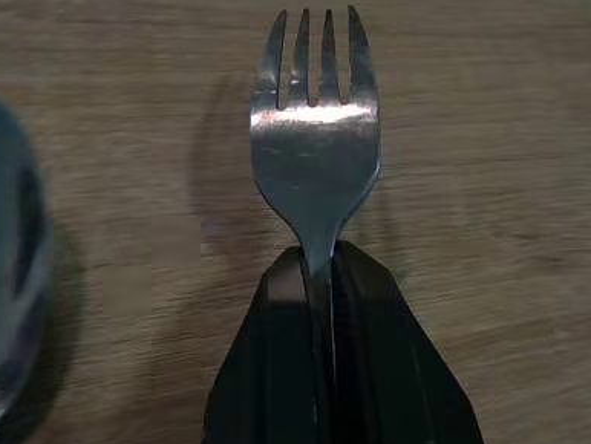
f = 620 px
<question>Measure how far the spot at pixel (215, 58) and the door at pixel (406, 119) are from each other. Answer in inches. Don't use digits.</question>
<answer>No door in view</answer>
<question>Estimate the distance that separates the spot at pixel (547, 328) and the fork at pixel (317, 115). Answer in inches. Don't use digits.</question>
<answer>Three inches</answer>
